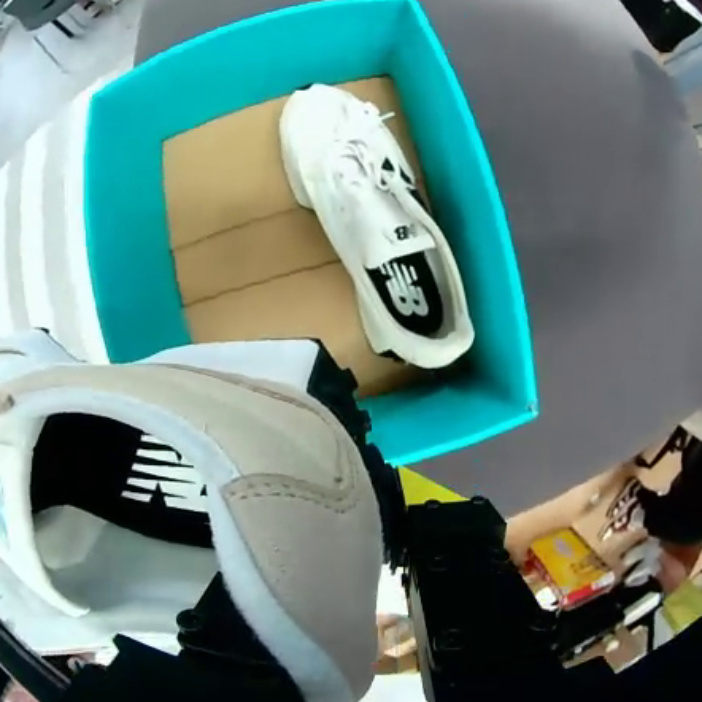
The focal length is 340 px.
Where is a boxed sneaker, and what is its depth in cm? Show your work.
Position in the image: (372, 221)
Edges: (334, 247), (422, 205)
Apparent span = sqrt((422 - 334)^2 + (247 - 205)^2) = 98 px
True span ≈ 7.2 cm
Distance = focal length * true span / apparent span = 340 * 7.2 / 98 = 25.0 cm
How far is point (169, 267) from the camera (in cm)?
30.6
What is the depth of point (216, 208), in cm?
31.1
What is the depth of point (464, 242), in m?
0.268
